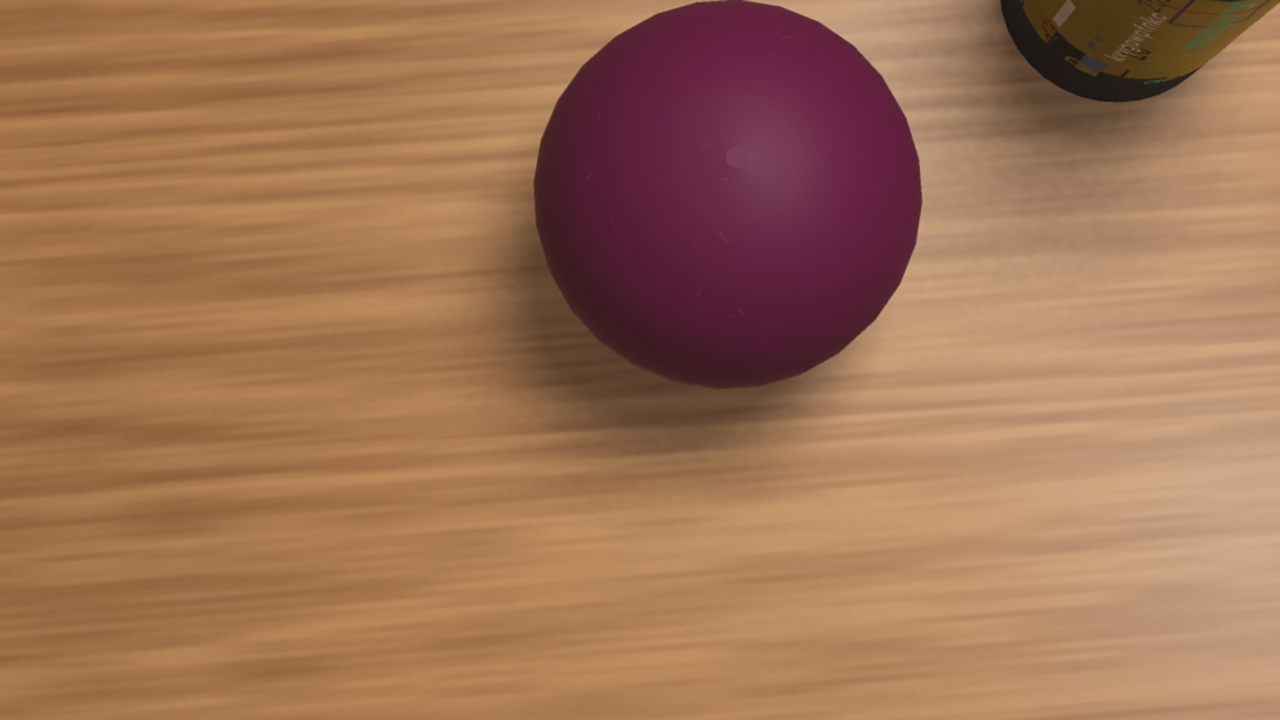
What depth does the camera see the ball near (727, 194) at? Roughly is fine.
29cm.
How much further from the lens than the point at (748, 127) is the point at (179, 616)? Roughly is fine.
6cm.
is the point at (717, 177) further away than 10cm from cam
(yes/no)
Yes.
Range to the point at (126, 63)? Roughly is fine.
36cm.
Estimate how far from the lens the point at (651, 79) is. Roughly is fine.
30cm.
